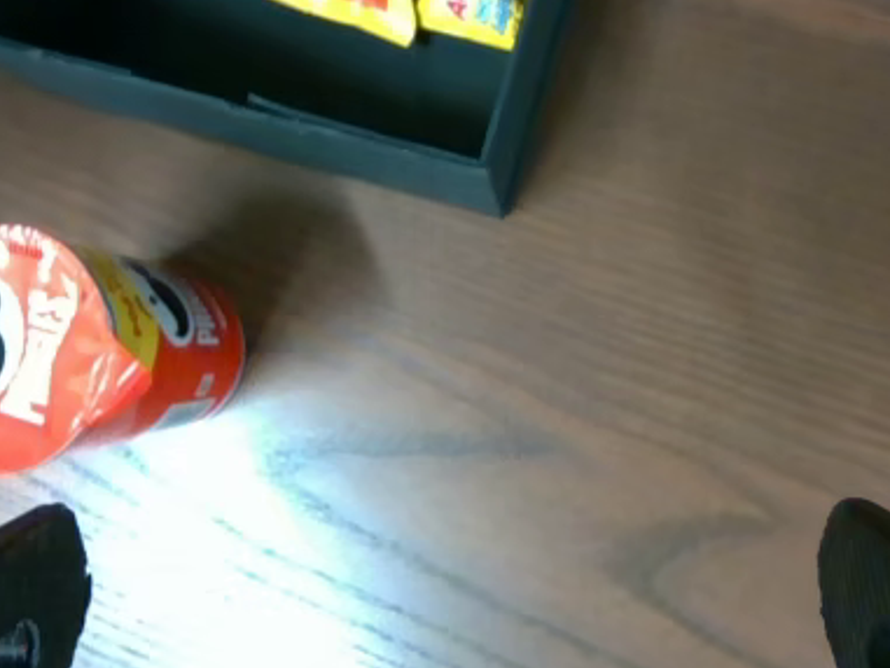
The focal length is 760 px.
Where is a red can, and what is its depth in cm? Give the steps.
Location: (61, 349)
Endpoints: (27, 227), (90, 442)
Size in the image = √((90 - 27)² + (442 - 227)²) = 224 px
True size ≈ 6.4 cm
Depth = focal length × true size / size in the image = 760 × 6.4 / 224 = 21.7 cm
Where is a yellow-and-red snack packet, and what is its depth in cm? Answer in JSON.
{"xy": [473, 5], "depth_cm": 27.7}
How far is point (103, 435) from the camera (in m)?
0.228
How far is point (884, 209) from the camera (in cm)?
28.0
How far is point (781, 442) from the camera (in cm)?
27.8
